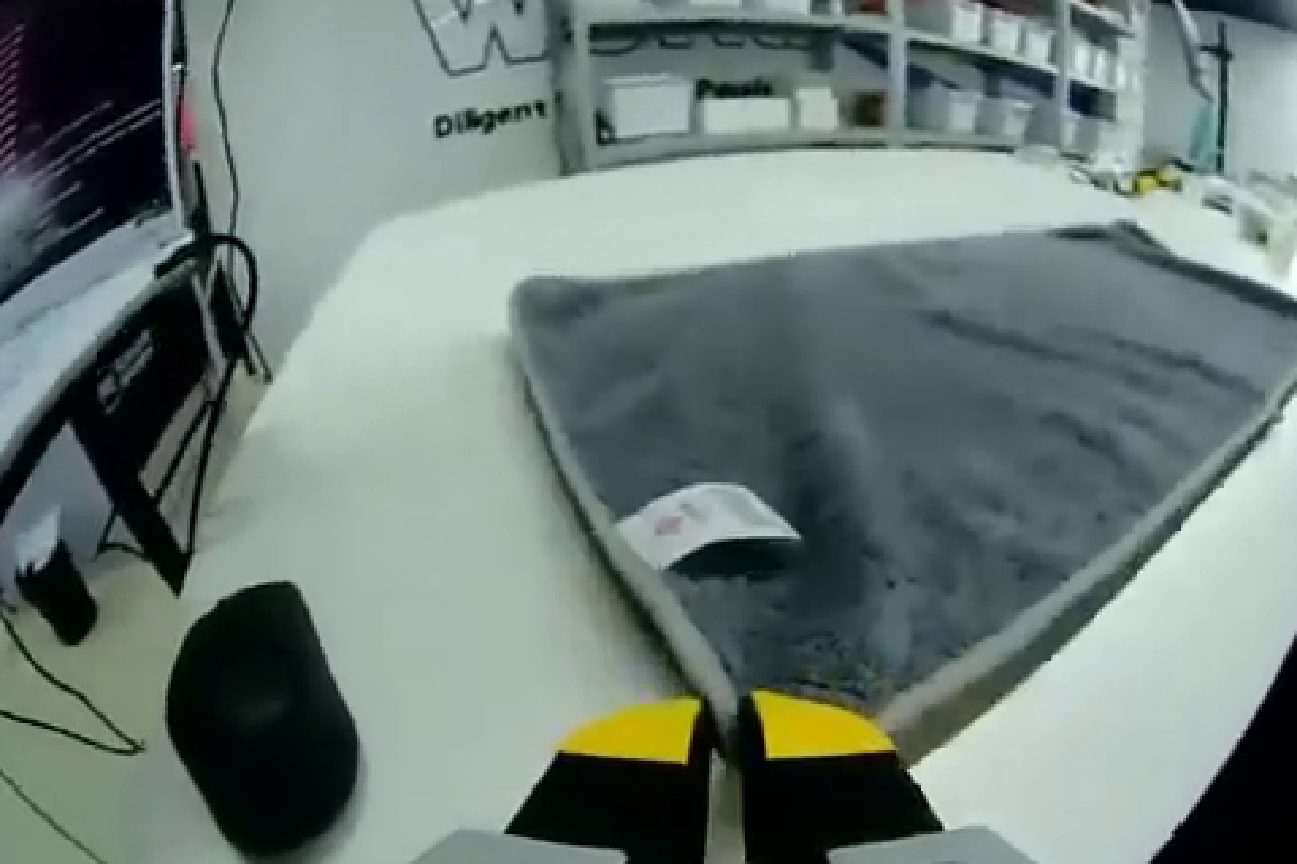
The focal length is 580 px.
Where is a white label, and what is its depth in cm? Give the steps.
Location: (694, 518)
Edge pixels: (626, 538), (769, 507)
Size in the image = sqrt((769 - 626)^2 + (538 - 507)^2) = 146 px
Physical size: about 4.6 cm
Distance from the camera = focal length * physical size / size in the image = 580 * 4.6 / 146 = 18.3 cm
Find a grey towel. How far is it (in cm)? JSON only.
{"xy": [984, 423], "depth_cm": 22.7}
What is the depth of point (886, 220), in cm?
56.8
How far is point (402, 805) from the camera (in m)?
0.113
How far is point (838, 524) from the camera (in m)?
0.180
